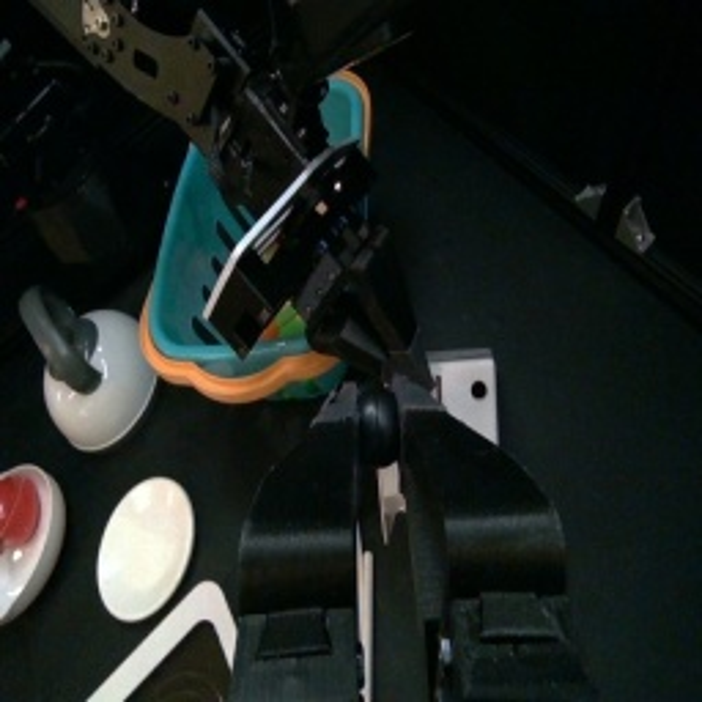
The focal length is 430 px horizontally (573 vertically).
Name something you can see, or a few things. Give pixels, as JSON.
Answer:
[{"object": "blade", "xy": [470, 393]}]

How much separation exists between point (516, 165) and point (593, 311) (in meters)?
0.165

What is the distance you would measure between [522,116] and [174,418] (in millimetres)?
470

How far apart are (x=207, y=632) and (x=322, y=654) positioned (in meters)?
0.361

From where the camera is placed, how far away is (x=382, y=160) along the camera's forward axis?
590mm

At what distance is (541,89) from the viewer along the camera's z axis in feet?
1.445

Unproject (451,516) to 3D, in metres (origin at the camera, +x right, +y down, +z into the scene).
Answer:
(0.017, 0.022, 0.075)

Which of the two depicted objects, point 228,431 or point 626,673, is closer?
point 626,673

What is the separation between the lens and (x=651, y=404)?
14.63 inches

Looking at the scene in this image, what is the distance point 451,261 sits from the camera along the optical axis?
488mm

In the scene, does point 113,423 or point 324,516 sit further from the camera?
point 113,423

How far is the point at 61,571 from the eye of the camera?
43.6 centimetres

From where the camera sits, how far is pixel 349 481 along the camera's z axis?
8.7 centimetres

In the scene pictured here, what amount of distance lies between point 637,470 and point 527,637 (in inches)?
13.92

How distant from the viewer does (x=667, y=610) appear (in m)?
0.309

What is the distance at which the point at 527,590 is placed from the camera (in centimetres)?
7.2

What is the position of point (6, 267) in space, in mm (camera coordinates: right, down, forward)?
(-444, -78, 546)

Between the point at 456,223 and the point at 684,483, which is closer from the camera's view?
the point at 684,483
